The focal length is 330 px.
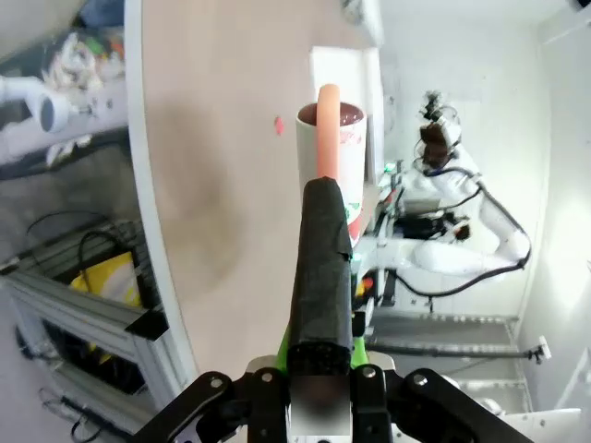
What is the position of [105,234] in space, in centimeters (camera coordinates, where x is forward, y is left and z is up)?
(91.5, 58.3, -2.5)

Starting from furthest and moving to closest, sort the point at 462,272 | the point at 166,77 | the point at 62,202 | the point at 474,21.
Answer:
1. the point at 474,21
2. the point at 462,272
3. the point at 62,202
4. the point at 166,77

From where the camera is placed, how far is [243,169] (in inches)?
11.35

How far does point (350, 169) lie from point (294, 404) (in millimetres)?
126

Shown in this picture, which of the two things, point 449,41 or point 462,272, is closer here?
point 462,272

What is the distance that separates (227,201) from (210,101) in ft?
0.265

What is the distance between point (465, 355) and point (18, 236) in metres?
1.311

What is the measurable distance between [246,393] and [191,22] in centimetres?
23.4

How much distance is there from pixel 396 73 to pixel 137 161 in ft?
12.915

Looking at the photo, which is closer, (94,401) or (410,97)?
(94,401)

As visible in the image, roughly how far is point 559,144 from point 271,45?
3801 mm

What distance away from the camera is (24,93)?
9.42 inches

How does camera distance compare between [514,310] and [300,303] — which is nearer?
[300,303]

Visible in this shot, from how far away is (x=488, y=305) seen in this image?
4014 mm

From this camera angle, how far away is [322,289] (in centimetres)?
11.1

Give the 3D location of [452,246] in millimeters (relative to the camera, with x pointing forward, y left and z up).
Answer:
(1105, -557, -72)

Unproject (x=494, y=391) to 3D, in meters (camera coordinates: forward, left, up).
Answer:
(2.834, -2.129, -1.769)

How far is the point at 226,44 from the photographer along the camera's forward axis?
0.249 meters

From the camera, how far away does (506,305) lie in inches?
153.09

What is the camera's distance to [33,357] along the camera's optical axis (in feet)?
2.377

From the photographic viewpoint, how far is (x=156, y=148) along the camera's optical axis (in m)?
0.188

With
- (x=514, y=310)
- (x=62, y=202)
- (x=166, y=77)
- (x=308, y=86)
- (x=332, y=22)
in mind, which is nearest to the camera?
(x=166, y=77)

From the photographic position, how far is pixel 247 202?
297 mm
